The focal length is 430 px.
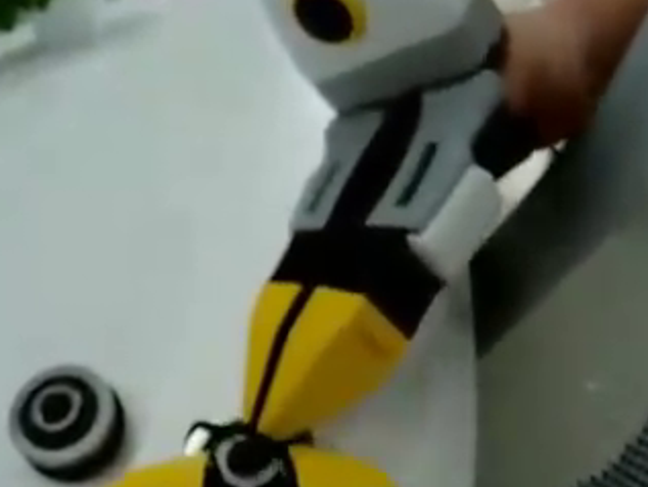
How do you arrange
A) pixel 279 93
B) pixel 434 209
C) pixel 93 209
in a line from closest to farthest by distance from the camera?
pixel 434 209
pixel 93 209
pixel 279 93

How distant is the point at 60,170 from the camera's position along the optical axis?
0.278 meters

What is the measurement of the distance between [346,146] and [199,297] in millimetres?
96

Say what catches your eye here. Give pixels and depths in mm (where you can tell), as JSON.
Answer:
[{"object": "small silver metal wheel", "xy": [248, 467], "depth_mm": 117}, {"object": "black rubber ring", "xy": [68, 424]}]

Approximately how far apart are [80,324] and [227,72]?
0.343 m

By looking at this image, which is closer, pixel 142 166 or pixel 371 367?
pixel 371 367

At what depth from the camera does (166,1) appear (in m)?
0.909

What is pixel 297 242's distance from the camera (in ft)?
0.498

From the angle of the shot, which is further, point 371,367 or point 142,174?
point 142,174

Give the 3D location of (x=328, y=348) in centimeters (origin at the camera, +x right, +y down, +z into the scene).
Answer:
(0.2, 3.0, 12.2)

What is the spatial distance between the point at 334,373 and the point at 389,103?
9.9cm

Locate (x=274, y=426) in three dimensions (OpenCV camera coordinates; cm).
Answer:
(-1.3, 5.4, 11.9)

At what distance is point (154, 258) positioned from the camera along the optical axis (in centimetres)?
21.1

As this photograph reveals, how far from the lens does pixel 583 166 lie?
0.589 ft

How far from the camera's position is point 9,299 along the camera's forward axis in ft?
0.595

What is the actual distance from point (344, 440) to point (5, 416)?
13.9cm

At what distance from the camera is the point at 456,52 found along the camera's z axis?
13.1 centimetres

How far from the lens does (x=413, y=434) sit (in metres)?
0.150
